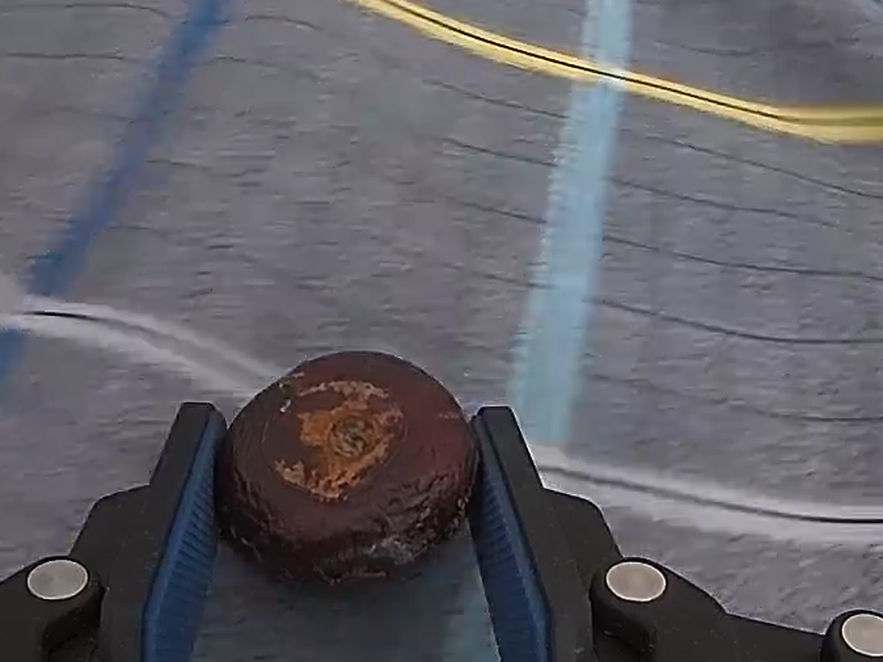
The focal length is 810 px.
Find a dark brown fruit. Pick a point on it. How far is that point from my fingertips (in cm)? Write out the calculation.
Where the fingertips would meet: pixel (348, 438), depth ≈ 12.9 cm
Dark brown fruit: pixel (346, 463), depth ≈ 10.4 cm
Forward = object depth − fingertip depth = 10.4 − 12.9 = -2.5 cm
Right of the fingertips ≈ 0.0 cm
Down from the fingertips ≈ -0.4 cm
Total distance = √(forward² + right² + down²) = √((-2.5)² + 0.0² + (-0.4)²) = 2.5 cm
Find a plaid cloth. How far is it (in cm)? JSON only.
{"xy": [732, 181], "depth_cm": 17.5}
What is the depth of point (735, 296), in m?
0.15
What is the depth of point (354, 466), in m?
0.10
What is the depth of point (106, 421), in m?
0.14
